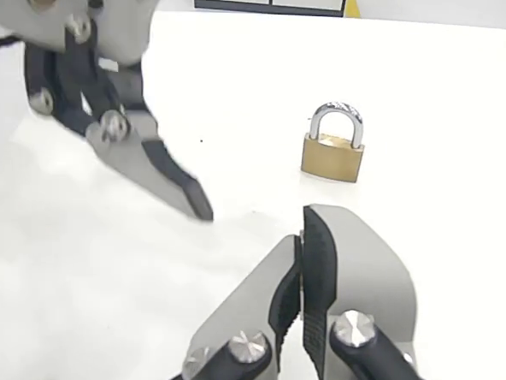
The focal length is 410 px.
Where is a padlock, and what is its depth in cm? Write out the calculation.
Pixel: (332, 157)
Endpoints: (307, 134), (362, 146)
Span in the image = √((362 − 307)² + (146 − 134)²) = 56 px
True span ≈ 4.2 cm
Depth = focal length × true span ÷ span in the image = 410 × 4.2 ÷ 56 = 30.8 cm
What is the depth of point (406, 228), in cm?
28.7
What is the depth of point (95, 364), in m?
0.215
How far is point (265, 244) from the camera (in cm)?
27.3
